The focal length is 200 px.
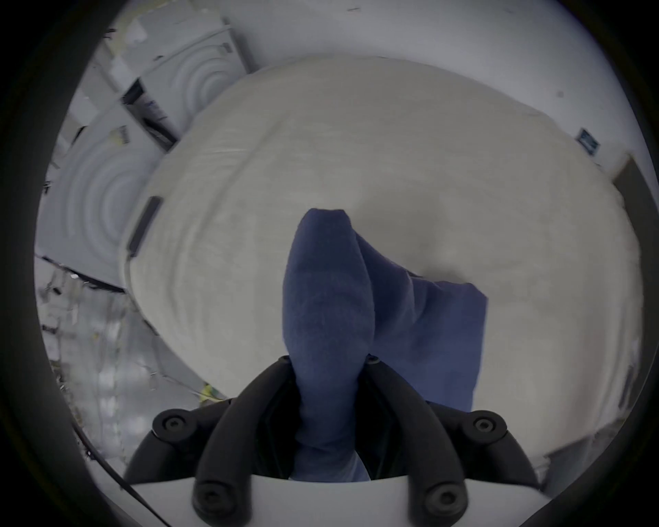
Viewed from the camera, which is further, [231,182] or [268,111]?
[268,111]

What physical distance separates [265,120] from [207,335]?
431mm

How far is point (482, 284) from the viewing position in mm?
175

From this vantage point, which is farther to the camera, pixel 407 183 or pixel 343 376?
pixel 407 183

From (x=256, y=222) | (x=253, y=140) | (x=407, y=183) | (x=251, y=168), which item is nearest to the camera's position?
(x=407, y=183)

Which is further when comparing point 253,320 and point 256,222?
point 256,222

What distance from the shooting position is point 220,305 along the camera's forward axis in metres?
0.227

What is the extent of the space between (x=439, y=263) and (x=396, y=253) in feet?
0.166

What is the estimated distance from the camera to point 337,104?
31.6 cm

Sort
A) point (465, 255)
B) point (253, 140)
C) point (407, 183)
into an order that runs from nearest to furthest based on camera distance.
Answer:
1. point (465, 255)
2. point (407, 183)
3. point (253, 140)

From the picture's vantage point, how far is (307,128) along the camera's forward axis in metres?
0.299

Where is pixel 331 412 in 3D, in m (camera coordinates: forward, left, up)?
(0.072, 0.000, -0.068)

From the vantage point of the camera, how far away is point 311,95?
0.350m

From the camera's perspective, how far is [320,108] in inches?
12.54

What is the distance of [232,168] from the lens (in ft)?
0.991

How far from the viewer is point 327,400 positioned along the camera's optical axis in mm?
72

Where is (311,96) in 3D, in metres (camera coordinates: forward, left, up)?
(0.346, 0.044, 0.397)

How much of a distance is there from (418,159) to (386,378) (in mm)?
283

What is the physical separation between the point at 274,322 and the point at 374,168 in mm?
238

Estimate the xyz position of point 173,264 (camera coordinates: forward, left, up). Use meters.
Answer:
(0.268, 0.274, 0.001)

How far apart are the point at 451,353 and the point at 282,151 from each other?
36.7cm

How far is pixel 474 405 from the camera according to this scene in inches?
5.30

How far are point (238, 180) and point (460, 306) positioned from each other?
1.178ft
